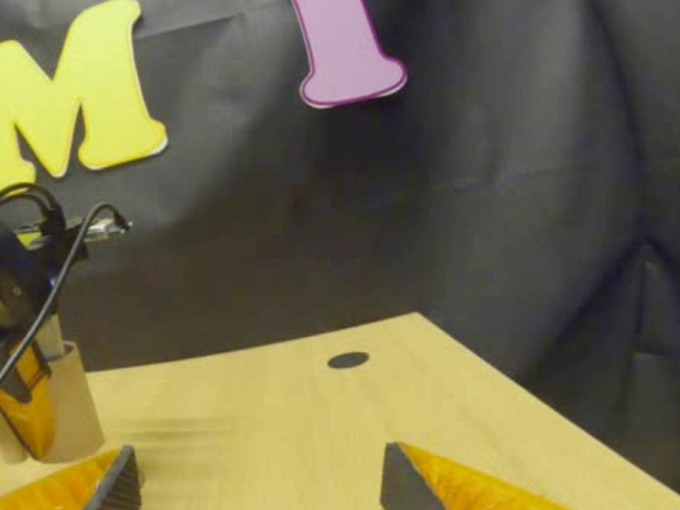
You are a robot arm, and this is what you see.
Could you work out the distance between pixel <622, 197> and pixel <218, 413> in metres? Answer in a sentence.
As the crow flies, pixel <622, 197> to pixel <218, 413> is 0.642 metres.
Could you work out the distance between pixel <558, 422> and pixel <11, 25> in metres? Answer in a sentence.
As the crow flies, pixel <558, 422> to pixel <11, 25> is 1.028 metres.
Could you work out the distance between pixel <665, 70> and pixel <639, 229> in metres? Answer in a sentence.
As the crow flies, pixel <665, 70> to pixel <639, 229> is 0.269 metres.
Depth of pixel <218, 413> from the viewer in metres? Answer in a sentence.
Relative to the camera, pixel <218, 413> sits at a depth of 0.491 metres.
